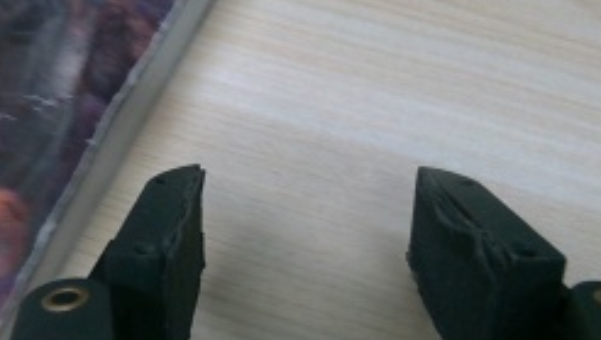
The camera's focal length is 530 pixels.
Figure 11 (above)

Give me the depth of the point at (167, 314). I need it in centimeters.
That's 6.8 cm.
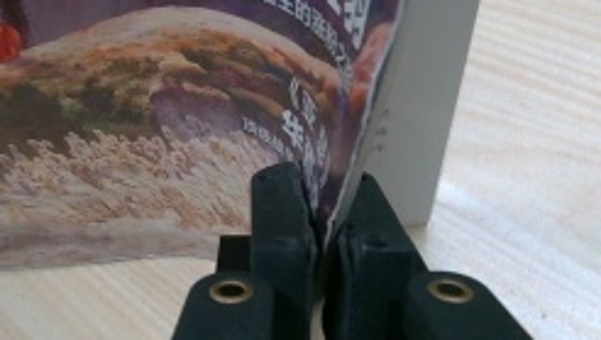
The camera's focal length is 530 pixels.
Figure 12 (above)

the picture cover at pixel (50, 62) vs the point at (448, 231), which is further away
The point at (448, 231) is more distant.
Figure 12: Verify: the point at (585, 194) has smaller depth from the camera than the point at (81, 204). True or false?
False.
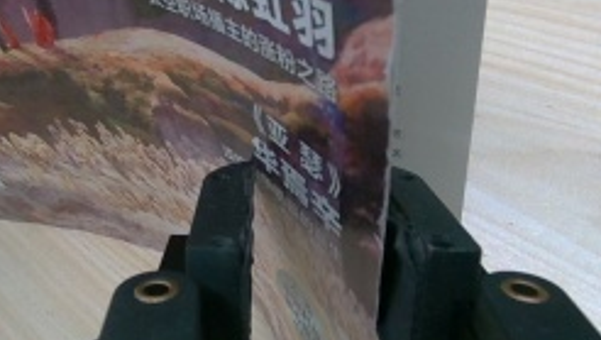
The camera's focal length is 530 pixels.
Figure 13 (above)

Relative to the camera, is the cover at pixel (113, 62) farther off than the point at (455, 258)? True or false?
True.
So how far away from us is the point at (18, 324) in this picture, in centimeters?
Somewhere near 17.8 cm.
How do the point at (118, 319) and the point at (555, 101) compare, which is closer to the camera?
That's the point at (118, 319).
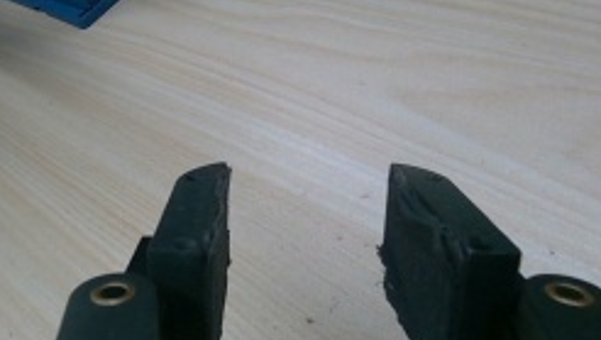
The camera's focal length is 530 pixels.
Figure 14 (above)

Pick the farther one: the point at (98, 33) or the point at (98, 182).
Looks like the point at (98, 33).
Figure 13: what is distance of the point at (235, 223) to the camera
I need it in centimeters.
Estimated at 7.8 cm.
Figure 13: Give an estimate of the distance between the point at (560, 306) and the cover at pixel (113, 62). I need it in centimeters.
Best guess: 9.7 cm.
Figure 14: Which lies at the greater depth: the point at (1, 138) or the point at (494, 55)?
The point at (1, 138) is deeper.
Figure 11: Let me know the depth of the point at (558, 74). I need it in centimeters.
Maybe 13.4 cm.
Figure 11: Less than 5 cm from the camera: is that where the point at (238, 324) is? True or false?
False.
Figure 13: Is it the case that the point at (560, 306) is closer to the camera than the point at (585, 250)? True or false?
True.
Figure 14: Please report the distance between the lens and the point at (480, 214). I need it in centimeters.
Depth: 7.9 cm.
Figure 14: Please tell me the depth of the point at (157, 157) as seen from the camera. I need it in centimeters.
I'd say 20.4 cm.
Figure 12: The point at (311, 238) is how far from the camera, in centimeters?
Around 8.4 cm.
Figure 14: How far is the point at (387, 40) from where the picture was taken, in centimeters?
Roughly 21.5 cm.
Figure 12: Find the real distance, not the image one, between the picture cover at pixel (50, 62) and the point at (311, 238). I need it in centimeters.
~7.8 cm
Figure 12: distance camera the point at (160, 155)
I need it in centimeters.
Roughly 13.3 cm.
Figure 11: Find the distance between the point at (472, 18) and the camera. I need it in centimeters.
14.2 cm or so.
